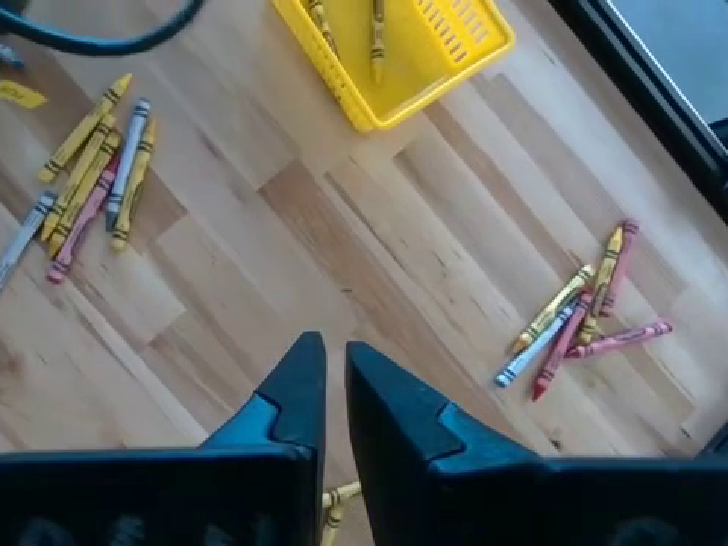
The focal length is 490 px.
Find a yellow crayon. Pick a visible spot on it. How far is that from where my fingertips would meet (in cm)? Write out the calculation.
Where the fingertips would meet: pixel (347, 357), depth ≈ 10.9 cm
Yellow crayon: pixel (76, 137), depth ≈ 32.1 cm
Forward = object depth - fingertip depth = 32.1 - 10.9 = 21.2 cm
Right of the fingertips ≈ -15.6 cm
Down from the fingertips ≈ -10.8 cm
Distance = √(forward² + right² + down²) = √(21.2² + (-15.6)² + (-10.8)²) = 28.5 cm
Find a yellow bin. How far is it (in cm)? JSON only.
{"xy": [448, 35], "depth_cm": 35.0}
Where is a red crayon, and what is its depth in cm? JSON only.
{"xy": [630, 226], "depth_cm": 38.0}
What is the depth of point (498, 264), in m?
0.366
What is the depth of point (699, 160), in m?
0.382
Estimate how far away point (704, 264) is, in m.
0.391
